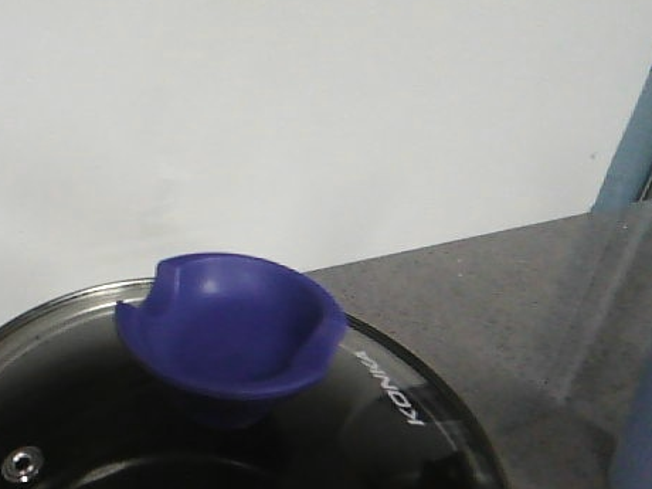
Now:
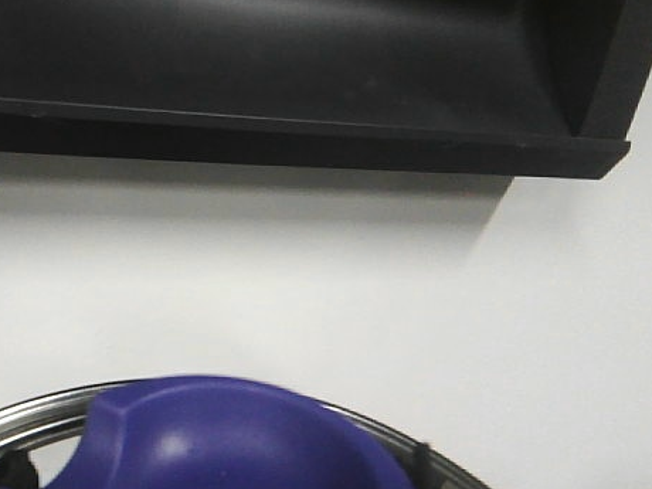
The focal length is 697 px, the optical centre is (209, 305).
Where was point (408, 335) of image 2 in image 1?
[247, 51]
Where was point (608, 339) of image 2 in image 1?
[450, 56]
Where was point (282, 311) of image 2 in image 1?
[101, 19]
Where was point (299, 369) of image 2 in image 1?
[130, 92]
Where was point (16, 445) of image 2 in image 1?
moved
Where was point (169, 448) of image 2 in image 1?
moved
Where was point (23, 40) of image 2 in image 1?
out of view
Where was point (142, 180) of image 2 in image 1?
out of view
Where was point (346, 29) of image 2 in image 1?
out of view
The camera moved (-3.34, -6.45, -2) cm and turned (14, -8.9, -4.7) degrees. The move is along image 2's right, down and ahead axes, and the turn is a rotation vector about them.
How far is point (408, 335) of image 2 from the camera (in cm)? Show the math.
Match in image 1: (247, 51)
Lens distortion: small
Corrected for the turn = (247, 51) rotated by (-14, 8.9, 4.7) degrees = (366, 236)
Shift in y = 236 - 335 = -99 px
Pixels from centre = 236 - 305 = -69 px
Depth = (focal length * move down - pixels from centre * move ahead) / shift = (697 * (-6.45) - (-69) * (-2)) / (-99) = (-4495.65 - 138) / (-99) = -4633.65 / (-99) = 46.8 cm
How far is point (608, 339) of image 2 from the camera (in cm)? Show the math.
Match in image 1: (450, 56)
Lens distortion: small
Corrected for the turn = (450, 56) rotated by (-14, 8.9, 4.7) degrees = (576, 251)
Shift in y = 251 - 339 = -88 px
Pixels from centre = 251 - 305 = -54 px
Depth = (focal length * move down - pixels from centre * move ahead) / shift = (697 * (-6.45) - (-54) * (-2)) / (-88) = (-4495.65 - 108) / (-88) = -4603.65 / (-88) = 52.3 cm
